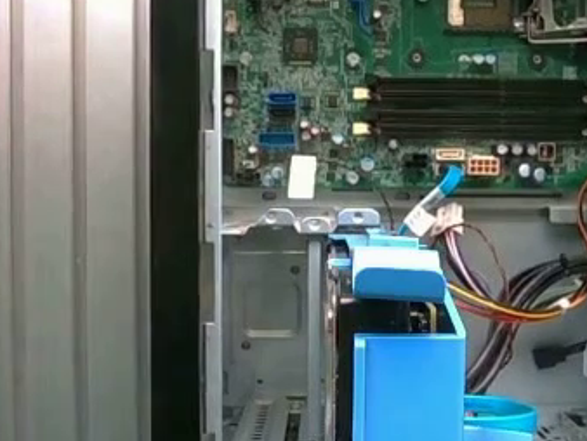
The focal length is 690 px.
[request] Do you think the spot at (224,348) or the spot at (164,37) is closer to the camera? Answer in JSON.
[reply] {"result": "spot at (164,37)"}
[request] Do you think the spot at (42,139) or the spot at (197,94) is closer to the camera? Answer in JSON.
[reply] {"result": "spot at (197,94)"}
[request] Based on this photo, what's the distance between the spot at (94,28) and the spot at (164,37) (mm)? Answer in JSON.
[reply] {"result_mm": 198}
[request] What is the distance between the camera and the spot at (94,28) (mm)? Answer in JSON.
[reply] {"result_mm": 440}
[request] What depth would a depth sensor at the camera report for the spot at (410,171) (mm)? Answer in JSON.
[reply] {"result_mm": 414}
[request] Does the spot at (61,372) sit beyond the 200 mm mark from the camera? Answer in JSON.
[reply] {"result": true}
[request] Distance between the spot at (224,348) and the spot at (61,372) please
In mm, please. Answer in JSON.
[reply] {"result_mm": 107}
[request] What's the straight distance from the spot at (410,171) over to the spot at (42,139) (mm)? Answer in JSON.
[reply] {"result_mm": 233}
